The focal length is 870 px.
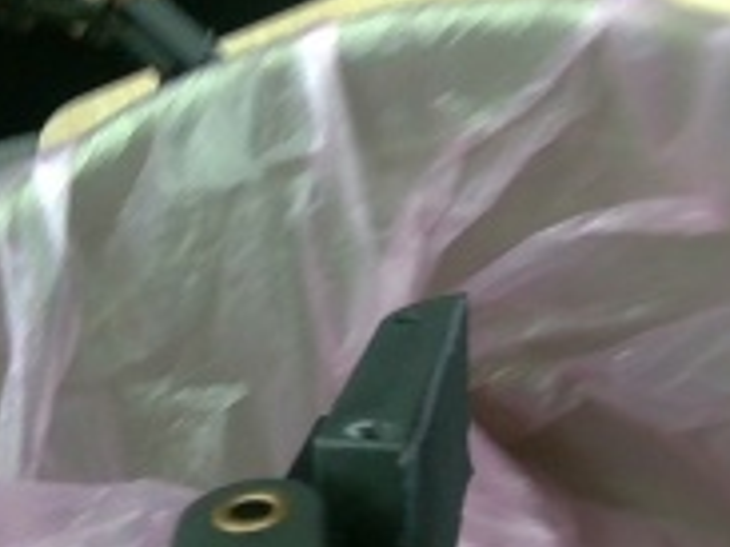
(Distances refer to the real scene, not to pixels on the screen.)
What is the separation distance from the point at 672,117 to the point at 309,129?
74mm

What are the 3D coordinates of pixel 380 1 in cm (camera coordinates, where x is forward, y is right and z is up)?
(52.2, 1.2, 15.9)

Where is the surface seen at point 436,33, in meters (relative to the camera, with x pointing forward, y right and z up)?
(0.175, 0.015, 0.048)

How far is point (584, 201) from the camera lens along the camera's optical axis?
0.18 m

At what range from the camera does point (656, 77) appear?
16.3cm

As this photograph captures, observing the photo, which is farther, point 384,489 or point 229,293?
point 229,293

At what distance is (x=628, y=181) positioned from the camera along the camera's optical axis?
0.18 meters

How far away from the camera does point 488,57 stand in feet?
0.57

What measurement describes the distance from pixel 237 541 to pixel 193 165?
130mm

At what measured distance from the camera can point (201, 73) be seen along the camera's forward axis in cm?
18.7

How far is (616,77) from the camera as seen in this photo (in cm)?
16.7

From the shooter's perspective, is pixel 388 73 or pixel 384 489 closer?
pixel 384 489

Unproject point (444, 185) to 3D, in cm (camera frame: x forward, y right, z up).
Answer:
(18.6, 1.8, 1.9)

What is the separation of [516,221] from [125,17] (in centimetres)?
14.7

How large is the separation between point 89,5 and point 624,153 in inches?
6.84

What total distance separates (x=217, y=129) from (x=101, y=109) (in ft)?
1.24

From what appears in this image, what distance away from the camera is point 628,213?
0.18m

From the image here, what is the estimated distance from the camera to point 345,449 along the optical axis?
0.07 m

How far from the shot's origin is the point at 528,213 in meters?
0.19
